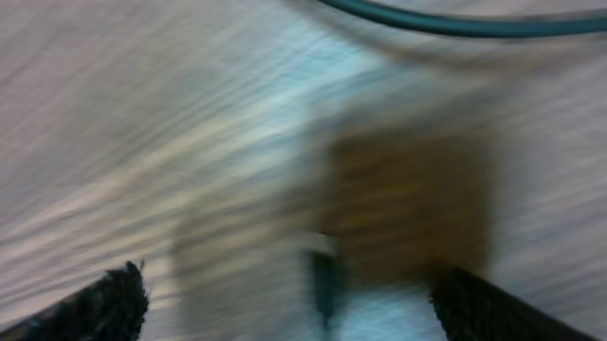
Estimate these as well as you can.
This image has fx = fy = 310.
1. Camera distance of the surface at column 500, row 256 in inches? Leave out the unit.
3.7
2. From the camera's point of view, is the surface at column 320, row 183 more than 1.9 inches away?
Yes.
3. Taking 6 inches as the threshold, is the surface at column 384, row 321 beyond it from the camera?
No.
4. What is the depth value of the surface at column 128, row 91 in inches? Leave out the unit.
4.1
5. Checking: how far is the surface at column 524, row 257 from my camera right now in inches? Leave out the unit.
3.6
